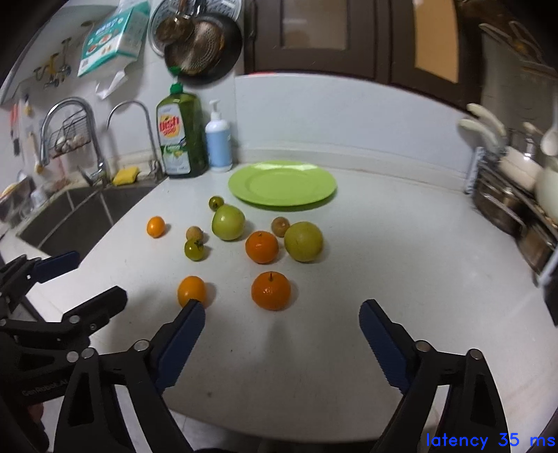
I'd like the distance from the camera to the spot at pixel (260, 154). approx. 550 mm
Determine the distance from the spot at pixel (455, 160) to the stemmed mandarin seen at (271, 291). approx. 659 mm
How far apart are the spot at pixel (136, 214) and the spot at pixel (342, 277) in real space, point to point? approx. 404 mm
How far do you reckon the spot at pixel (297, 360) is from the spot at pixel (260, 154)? approx. 511 mm
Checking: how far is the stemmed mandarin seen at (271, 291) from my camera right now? approx. 203 mm
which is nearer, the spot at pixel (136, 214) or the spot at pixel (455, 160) the spot at pixel (136, 214)
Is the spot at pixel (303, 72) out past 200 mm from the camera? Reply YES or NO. YES
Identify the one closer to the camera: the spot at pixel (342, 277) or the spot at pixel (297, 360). the spot at pixel (297, 360)
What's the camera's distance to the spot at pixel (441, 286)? approx. 235 mm
